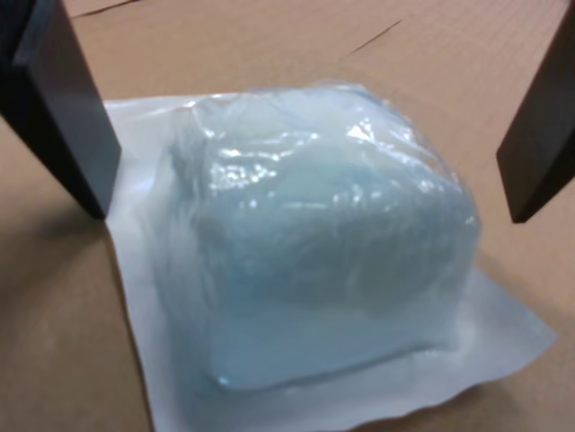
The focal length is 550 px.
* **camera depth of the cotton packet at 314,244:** 8 cm
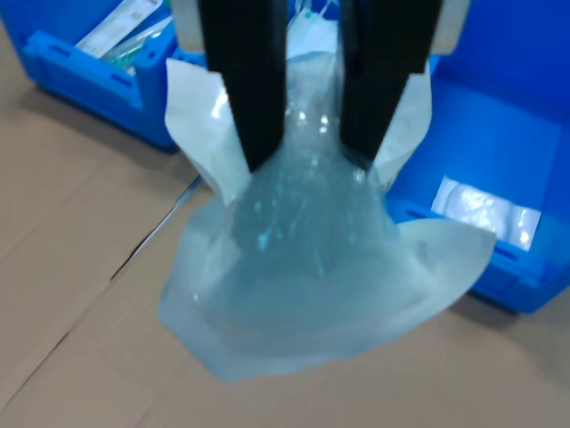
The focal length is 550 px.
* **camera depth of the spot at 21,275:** 38 cm
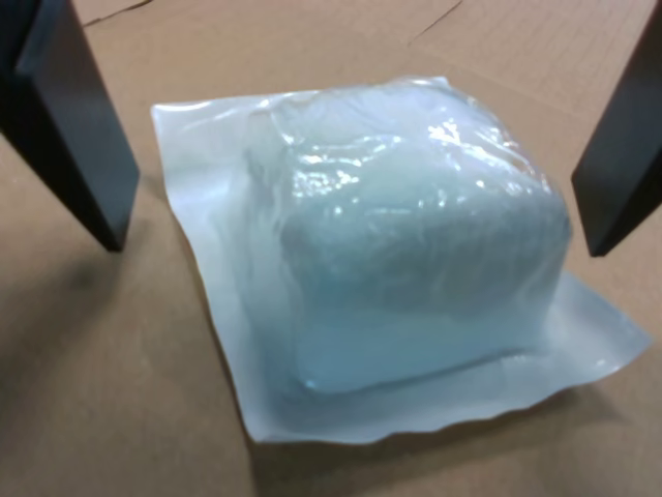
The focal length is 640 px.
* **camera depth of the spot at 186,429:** 10 cm
